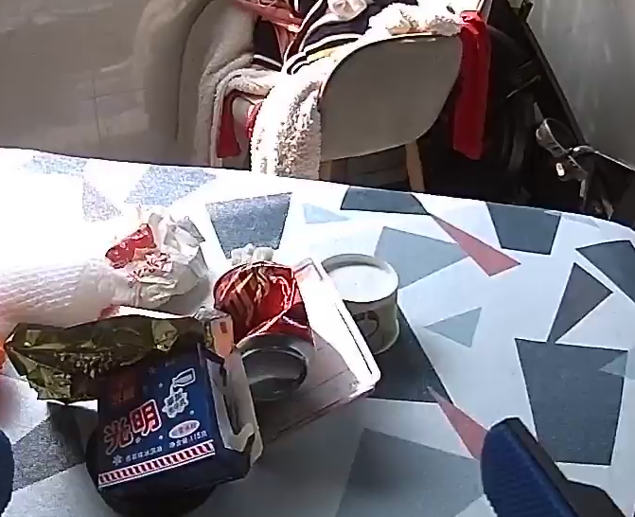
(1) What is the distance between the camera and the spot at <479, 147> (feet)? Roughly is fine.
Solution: 4
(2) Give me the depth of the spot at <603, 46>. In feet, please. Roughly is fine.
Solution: 4
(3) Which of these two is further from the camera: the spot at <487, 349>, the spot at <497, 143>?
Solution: spot at <497, 143>
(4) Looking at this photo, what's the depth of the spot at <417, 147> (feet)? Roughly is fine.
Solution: 4
